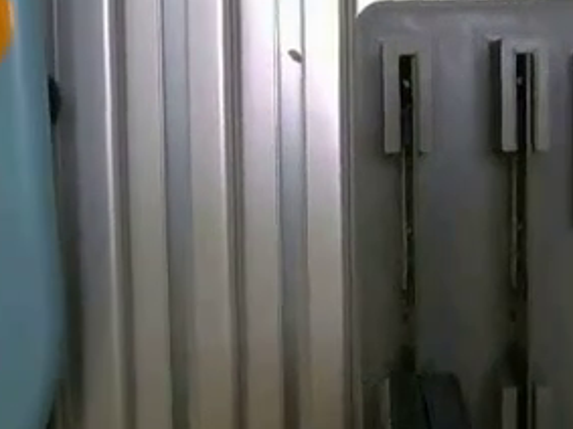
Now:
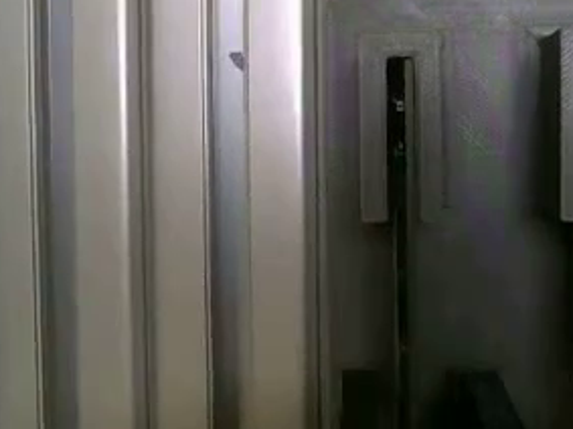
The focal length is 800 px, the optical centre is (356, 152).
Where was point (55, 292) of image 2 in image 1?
[177, 209]
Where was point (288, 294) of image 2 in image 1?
[332, 206]
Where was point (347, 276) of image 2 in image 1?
[371, 192]
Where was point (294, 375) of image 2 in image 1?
[336, 258]
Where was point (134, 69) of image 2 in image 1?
[229, 63]
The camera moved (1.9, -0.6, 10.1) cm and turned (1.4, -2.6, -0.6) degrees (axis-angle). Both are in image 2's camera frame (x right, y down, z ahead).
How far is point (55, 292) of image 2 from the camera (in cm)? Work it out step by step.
In image 1: (177, 209)
Lens distortion: small
Corrected for the turn = (177, 209) rotated by (-1.4, 2.6, 0.6) degrees = (214, 226)
Shift in x = 214 - 55 = 159 px
Pixels from centre = 214 - 356 = -142 px
Depth = (focal length * move right - pixels from centre * move ahead) / shift = (800 * 1.9 - (-142) * 10.1) / 159 = (1520 - (-1434.2)) / 159 = 2954.2 / 159 = 18.6 cm
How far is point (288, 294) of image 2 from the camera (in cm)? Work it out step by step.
In image 1: (332, 206)
Lens distortion: small
Corrected for the turn = (332, 206) rotated by (-1.4, 2.6, 0.6) degrees = (368, 226)
Shift in x = 368 - 288 = 80 px
Pixels from centre = 368 - 356 = 12 px
Depth = (focal length * move right - pixels from centre * move ahead) / shift = (800 * 1.9 - 12 * 10.1) / 80 = (1520 - 121.2) / 80 = 1398.8 / 80 = 17.5 cm
